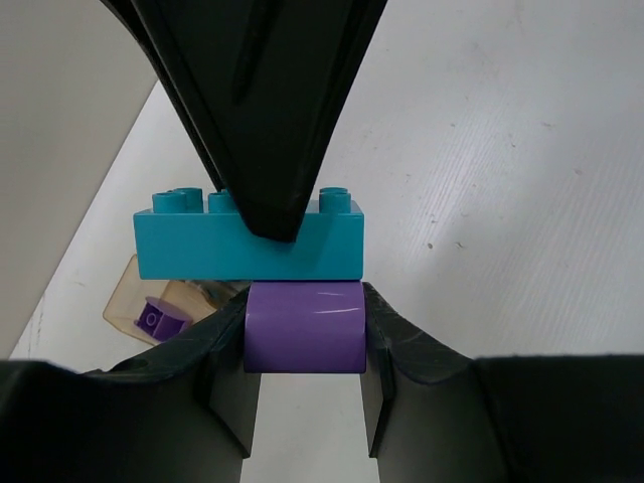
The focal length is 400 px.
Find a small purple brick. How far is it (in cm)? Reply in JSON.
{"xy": [305, 326], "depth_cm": 10.0}
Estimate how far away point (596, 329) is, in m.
0.312
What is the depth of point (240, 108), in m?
0.088
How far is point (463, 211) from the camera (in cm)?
37.5
